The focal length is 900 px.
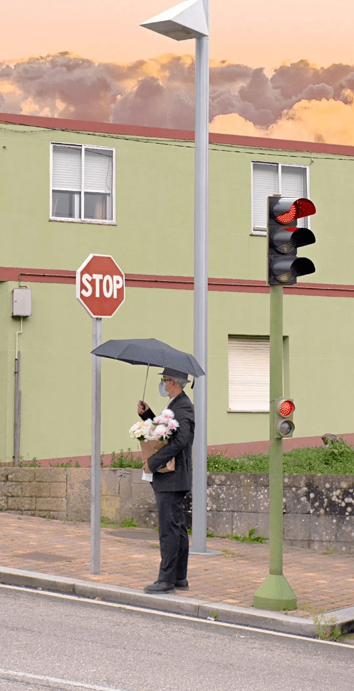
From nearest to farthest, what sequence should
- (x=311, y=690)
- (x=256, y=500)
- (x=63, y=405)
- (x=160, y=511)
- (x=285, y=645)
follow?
(x=311, y=690)
(x=285, y=645)
(x=160, y=511)
(x=256, y=500)
(x=63, y=405)

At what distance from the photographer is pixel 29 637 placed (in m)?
6.55

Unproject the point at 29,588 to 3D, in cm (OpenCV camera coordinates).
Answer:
(-141, 231, 852)

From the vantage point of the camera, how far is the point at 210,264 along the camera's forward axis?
18016mm

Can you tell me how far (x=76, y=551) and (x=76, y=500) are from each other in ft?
8.90

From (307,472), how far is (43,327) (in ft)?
23.2

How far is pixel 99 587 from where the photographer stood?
8180 millimetres

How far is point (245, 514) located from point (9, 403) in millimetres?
6644

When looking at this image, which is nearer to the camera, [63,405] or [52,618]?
[52,618]

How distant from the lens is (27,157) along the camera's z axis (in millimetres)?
16984

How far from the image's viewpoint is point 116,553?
33.5 ft

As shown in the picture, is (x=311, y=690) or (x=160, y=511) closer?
(x=311, y=690)

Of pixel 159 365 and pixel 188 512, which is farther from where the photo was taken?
pixel 188 512

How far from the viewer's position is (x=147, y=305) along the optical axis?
58.2 feet

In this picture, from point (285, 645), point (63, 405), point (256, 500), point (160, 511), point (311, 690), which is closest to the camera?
point (311, 690)

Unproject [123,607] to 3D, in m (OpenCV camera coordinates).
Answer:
(-0.47, 2.28, 7.80)

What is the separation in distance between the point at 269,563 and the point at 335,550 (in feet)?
7.02

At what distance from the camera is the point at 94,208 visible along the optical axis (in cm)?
1753

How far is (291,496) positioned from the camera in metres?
10.9

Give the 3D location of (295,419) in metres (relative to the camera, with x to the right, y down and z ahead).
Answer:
(2.43, 1.51, 18.36)

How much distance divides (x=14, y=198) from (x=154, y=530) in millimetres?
7608

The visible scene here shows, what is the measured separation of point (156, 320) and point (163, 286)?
0.70 meters

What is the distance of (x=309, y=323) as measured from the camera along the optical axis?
1878cm
